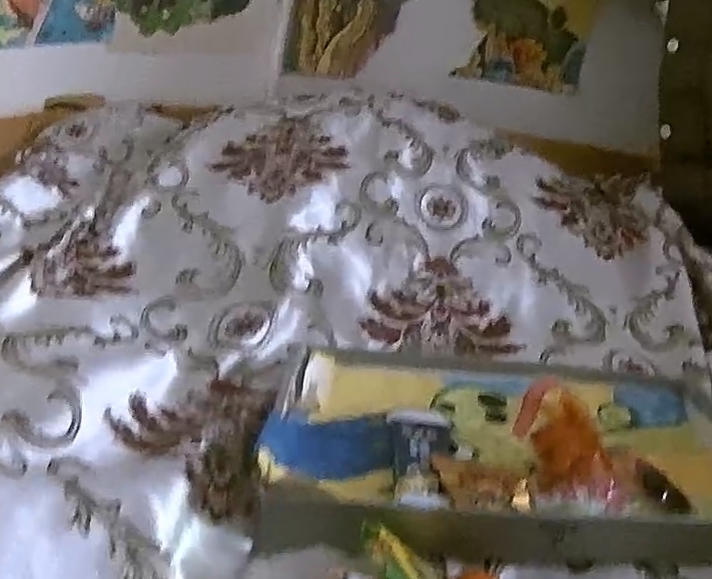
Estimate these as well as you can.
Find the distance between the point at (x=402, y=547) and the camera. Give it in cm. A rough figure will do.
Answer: 37 centimetres.
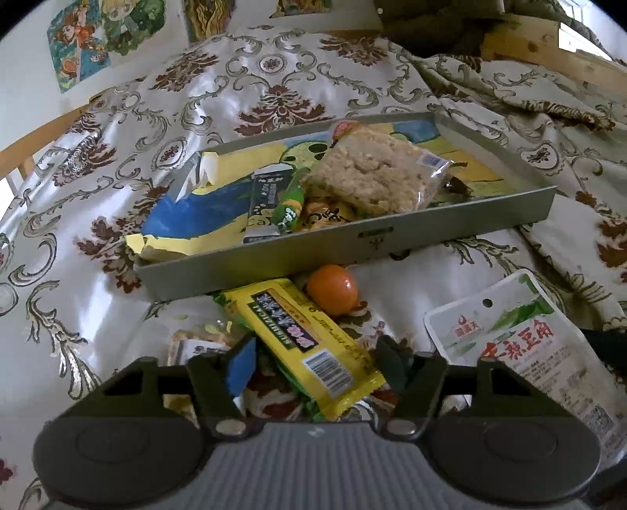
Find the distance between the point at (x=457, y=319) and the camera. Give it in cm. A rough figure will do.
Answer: 17 centimetres.
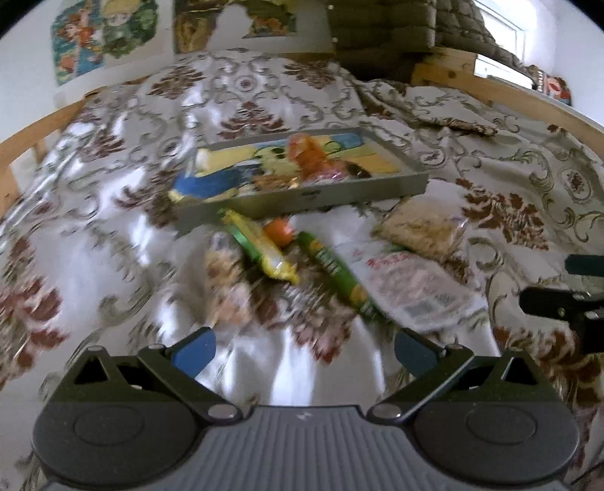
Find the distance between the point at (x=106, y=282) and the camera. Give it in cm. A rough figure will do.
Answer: 24 centimetres.
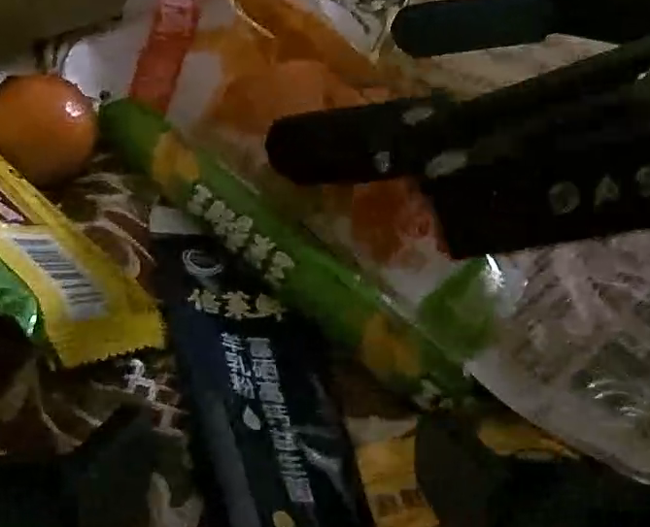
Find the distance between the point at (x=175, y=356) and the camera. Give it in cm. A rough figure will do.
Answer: 17 centimetres.
